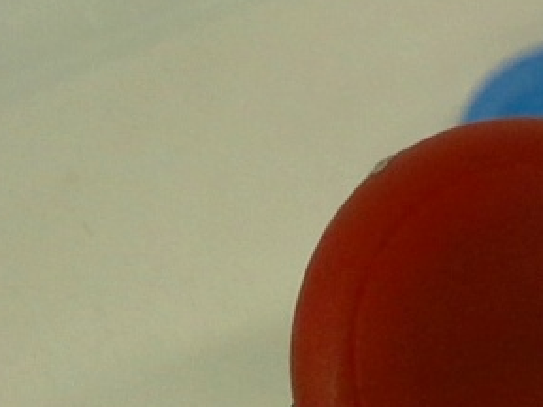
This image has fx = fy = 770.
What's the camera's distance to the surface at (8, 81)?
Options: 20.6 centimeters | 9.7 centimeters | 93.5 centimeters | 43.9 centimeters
43.9 centimeters
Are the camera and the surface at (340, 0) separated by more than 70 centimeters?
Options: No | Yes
No
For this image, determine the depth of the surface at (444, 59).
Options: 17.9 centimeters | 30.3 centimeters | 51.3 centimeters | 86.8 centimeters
30.3 centimeters
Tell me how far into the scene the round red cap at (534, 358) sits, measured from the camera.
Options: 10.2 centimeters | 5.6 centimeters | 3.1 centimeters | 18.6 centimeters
5.6 centimeters
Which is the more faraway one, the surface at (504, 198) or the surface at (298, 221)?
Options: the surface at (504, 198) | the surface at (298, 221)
the surface at (298, 221)
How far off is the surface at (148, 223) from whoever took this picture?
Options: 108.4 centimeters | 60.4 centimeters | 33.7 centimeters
33.7 centimeters
